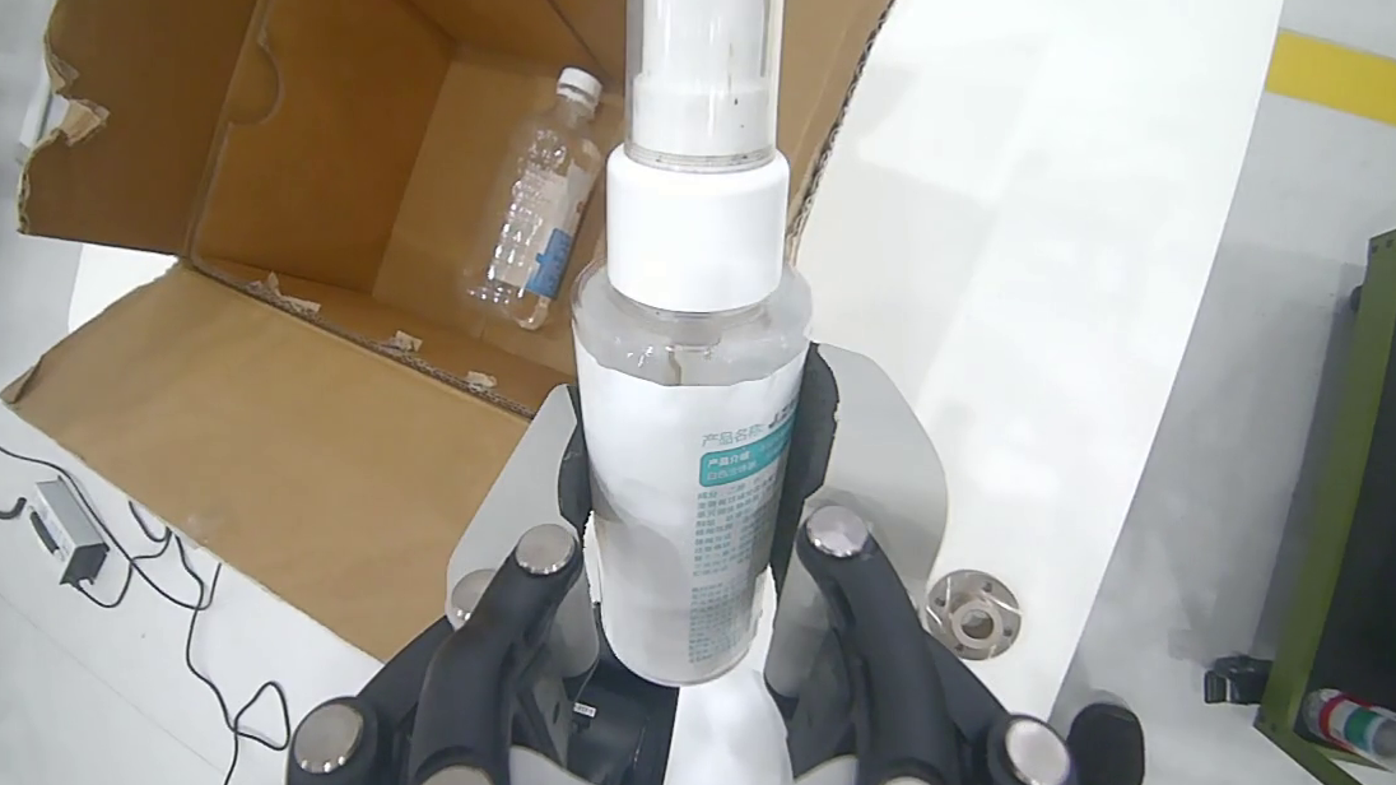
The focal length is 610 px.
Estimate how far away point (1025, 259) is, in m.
0.381
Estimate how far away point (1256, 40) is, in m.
0.344
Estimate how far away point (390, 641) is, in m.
0.229
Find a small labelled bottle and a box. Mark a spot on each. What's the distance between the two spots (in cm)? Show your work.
Small labelled bottle: pixel (552, 159), depth ≈ 41.5 cm
Box: pixel (297, 89), depth ≈ 38.2 cm
Offset across the image ≈ 16.4 cm
Depth offset = 41.5 - 38.2 = 3.3 cm
Distance = √(offset across the image² + depth offset²) = √(16.4² + 3.3²) = 16.7 cm
